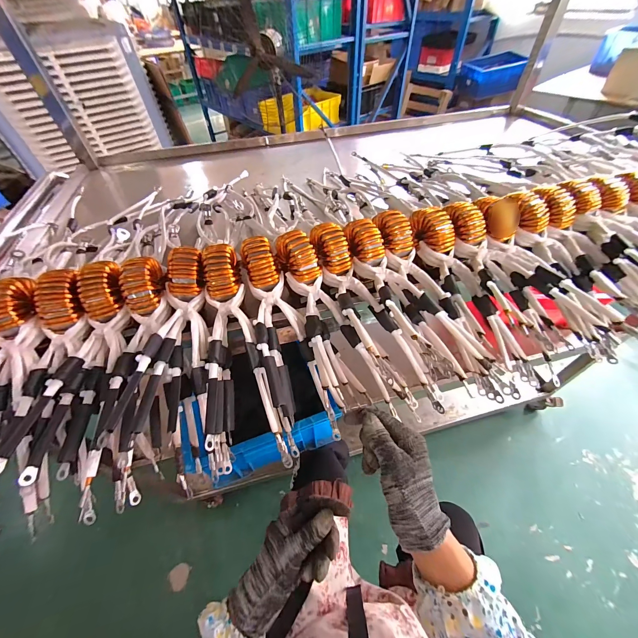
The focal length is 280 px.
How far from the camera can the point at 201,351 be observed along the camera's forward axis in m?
0.348

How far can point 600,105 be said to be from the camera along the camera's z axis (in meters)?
1.760

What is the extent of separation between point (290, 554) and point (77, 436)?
10.32 inches

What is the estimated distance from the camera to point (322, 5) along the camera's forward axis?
1.760 metres

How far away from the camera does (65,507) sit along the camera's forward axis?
1016 millimetres

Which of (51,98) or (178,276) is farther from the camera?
(51,98)

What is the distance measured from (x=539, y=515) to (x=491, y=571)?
106.2 cm

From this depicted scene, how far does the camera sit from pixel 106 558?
100.2 centimetres

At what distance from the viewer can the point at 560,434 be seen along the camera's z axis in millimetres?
1160

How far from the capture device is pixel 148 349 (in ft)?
1.029

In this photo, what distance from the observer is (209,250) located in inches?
14.75

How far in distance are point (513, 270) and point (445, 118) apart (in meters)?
1.123

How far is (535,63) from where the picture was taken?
0.884 meters

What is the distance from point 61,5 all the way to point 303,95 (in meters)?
1.437

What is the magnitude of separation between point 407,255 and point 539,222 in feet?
0.677

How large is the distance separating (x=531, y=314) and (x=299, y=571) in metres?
0.433

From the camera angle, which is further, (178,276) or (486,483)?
(486,483)

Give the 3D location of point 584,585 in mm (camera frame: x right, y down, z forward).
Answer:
(817, 822, 864)

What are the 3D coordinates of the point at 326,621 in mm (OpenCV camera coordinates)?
(10, 407, 377)

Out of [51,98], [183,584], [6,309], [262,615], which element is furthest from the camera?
[183,584]

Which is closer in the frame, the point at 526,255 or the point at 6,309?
the point at 6,309

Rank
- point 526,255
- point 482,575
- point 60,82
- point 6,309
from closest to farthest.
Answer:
1. point 482,575
2. point 6,309
3. point 526,255
4. point 60,82

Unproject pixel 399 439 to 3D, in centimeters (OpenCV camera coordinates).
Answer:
(8.6, 13.0, 30.1)
